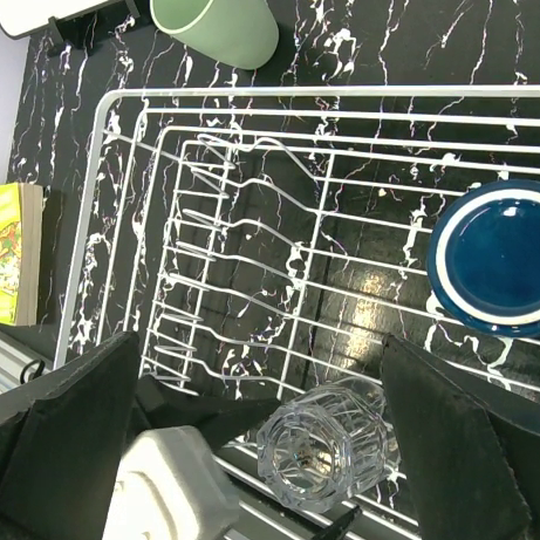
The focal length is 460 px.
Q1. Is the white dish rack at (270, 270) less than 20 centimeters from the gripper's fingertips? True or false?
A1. false

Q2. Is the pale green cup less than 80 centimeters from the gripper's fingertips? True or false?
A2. true

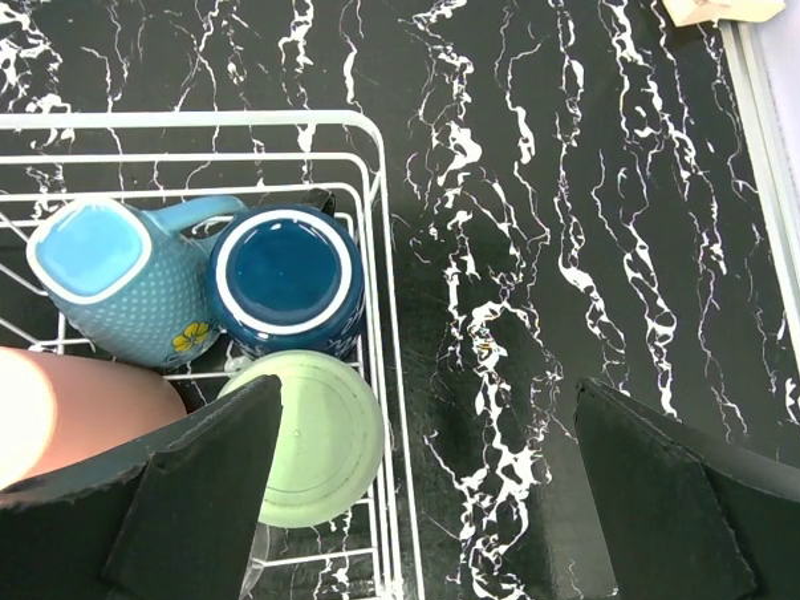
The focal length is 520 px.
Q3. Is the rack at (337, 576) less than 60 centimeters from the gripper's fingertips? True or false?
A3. true

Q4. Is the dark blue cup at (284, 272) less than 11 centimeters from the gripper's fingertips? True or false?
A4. false

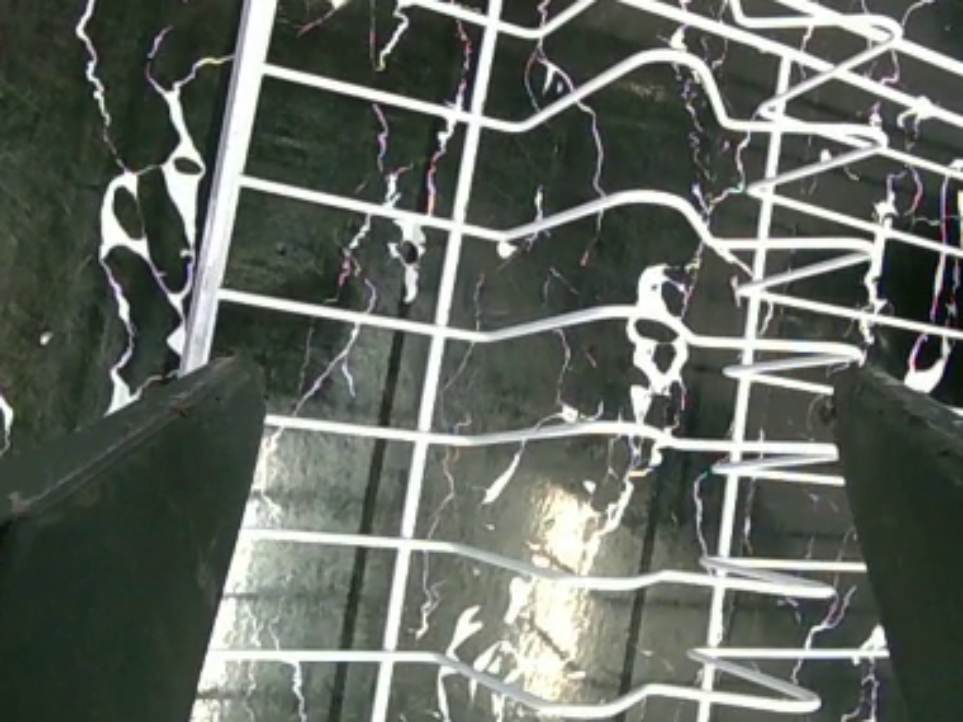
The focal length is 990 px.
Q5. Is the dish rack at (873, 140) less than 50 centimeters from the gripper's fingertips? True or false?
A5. true

